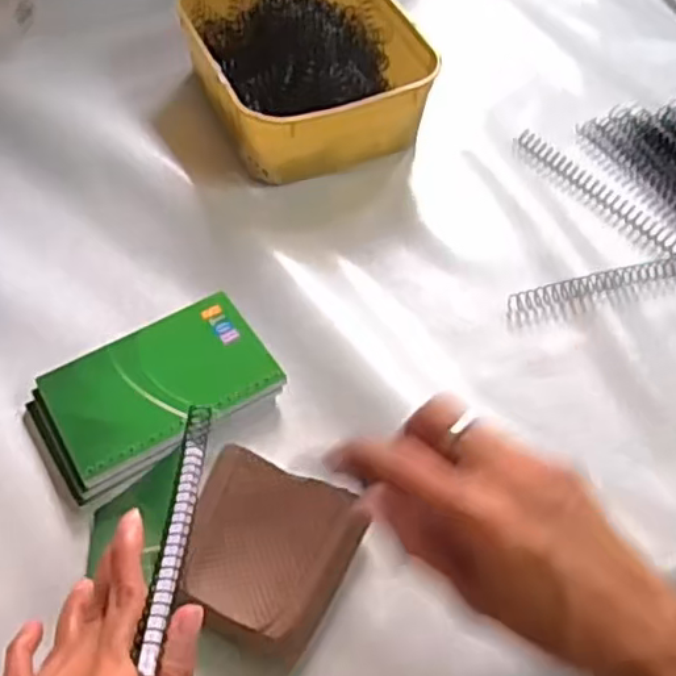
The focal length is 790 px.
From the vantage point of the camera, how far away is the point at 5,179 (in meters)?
0.594

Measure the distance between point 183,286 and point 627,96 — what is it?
0.389 m

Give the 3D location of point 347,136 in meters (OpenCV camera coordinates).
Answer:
(0.006, -0.144, 0.564)

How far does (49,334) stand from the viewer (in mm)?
512

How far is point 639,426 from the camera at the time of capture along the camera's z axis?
49.1 centimetres

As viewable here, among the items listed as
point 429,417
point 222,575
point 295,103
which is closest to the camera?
point 429,417

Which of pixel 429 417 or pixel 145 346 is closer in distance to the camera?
pixel 429 417

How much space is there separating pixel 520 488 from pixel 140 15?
718 mm

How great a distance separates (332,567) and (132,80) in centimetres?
45.7

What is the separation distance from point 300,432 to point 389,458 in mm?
138

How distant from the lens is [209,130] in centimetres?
61.2

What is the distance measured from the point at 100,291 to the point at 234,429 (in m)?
0.147

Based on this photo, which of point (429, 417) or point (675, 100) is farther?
point (675, 100)

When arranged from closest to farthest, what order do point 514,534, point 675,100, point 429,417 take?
point 514,534 → point 429,417 → point 675,100

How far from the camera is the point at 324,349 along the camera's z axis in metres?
0.509

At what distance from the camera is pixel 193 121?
61.7 cm

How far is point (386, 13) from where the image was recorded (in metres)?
0.633

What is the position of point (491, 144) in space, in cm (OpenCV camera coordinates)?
(11.7, -15.1, 62.8)

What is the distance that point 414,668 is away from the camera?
1.295 feet

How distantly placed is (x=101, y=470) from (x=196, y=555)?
7.5 cm

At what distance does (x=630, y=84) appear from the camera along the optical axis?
0.669m

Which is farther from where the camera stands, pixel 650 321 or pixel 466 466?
pixel 650 321

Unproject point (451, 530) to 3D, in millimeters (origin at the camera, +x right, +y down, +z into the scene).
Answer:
(44, 75, 325)
